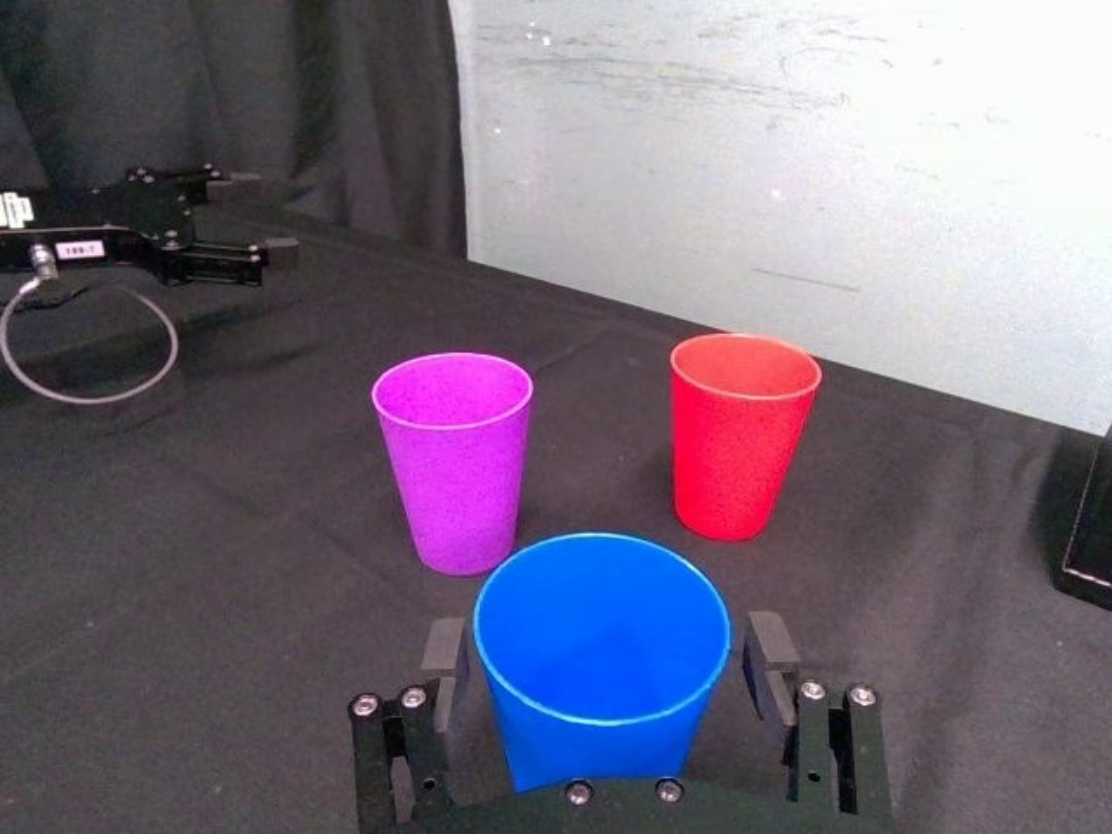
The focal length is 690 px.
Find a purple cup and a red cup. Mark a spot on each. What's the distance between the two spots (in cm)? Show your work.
Purple cup: pixel (454, 456), depth ≈ 25.4 cm
Red cup: pixel (746, 431), depth ≈ 28.0 cm
Gap in the image plane ≈ 11.6 cm
Depth gap = 28.0 − 25.4 = 2.6 cm
Distance = √(gap in the image plane² + depth gap²) = √(11.6² + 2.6²) = 11.9 cm
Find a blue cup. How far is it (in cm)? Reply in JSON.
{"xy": [600, 633], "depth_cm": 20.2}
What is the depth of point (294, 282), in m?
0.607
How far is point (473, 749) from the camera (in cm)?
22.6
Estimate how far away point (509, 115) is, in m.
0.905
